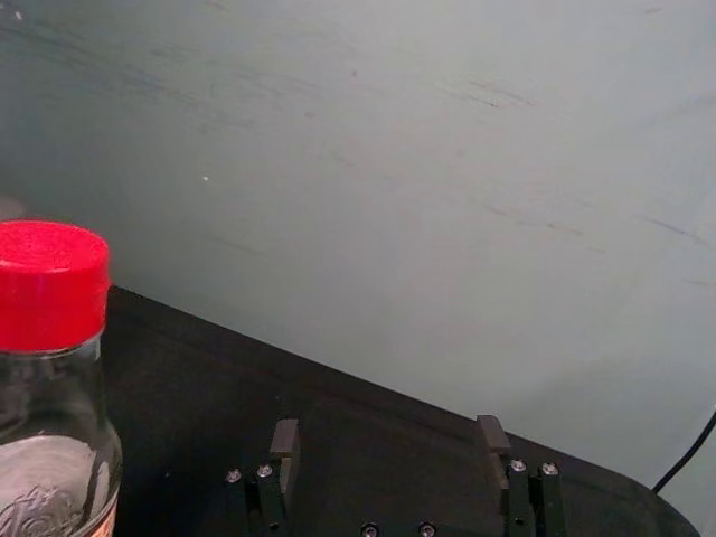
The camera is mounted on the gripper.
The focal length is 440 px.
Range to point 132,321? Somewhere near 36.8 centimeters.
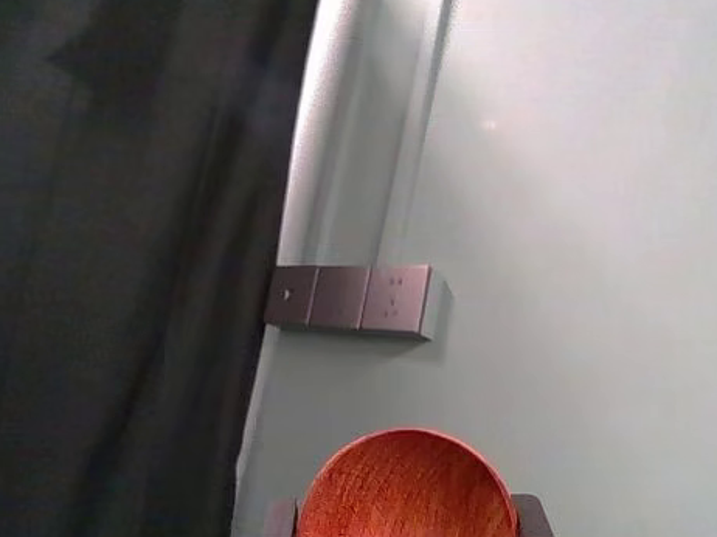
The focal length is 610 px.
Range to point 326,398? Somewhere near 81.6 centimeters.
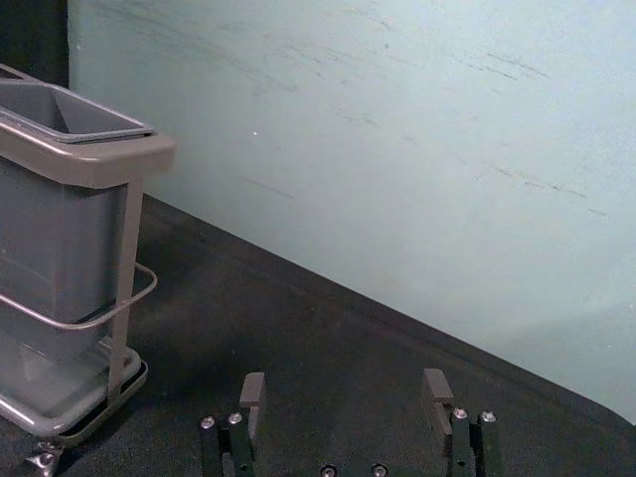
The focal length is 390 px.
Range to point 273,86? Somewhere near 67.5 centimeters.
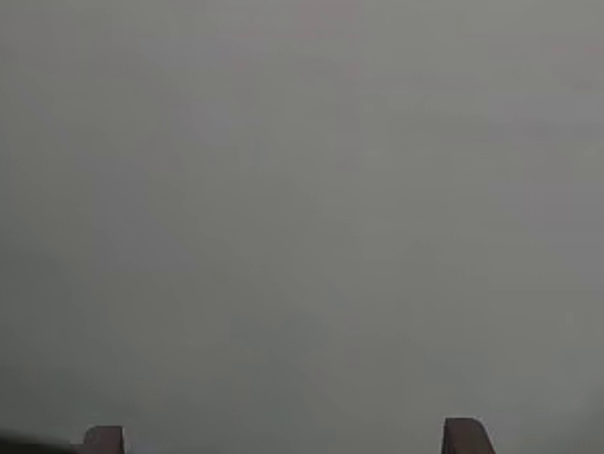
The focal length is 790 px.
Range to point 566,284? Somewhere near 68.8 centimeters.
